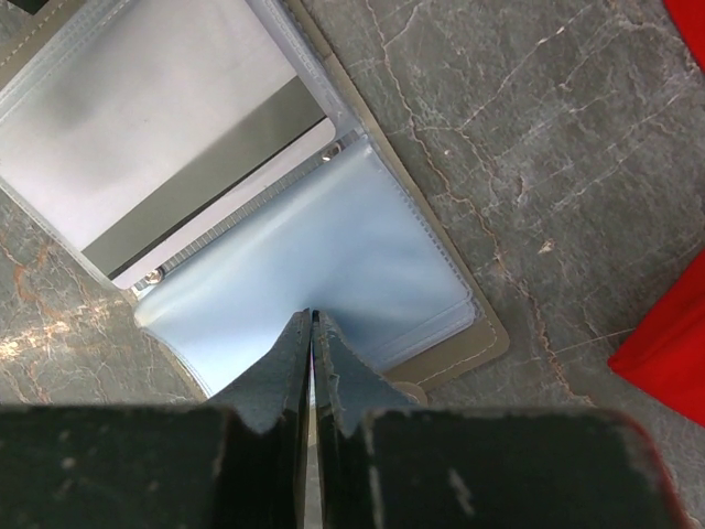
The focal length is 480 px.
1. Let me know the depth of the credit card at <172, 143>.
13.7 cm from the camera.
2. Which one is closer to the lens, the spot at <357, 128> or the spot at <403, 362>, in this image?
That would be the spot at <357, 128>.
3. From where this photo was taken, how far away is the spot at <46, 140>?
Looks like 14.0 cm.
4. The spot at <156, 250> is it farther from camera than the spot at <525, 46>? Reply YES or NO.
YES
